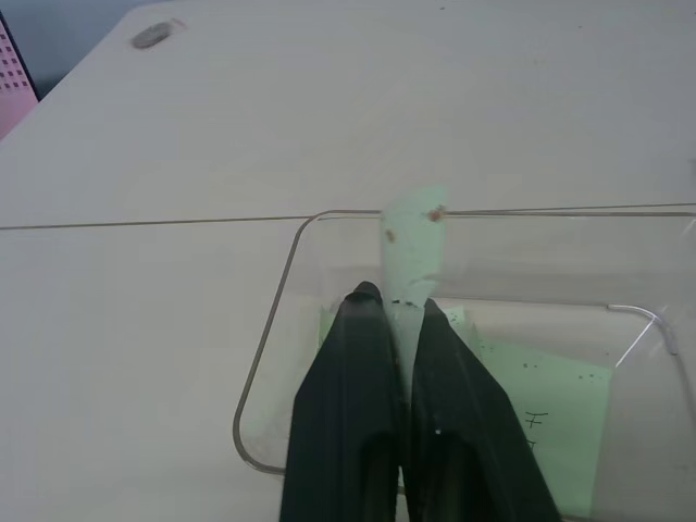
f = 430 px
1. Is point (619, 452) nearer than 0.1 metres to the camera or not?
no
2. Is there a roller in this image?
no
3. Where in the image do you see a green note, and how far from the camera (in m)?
(414, 245), 0.075 metres
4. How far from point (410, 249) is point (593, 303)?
0.201 metres
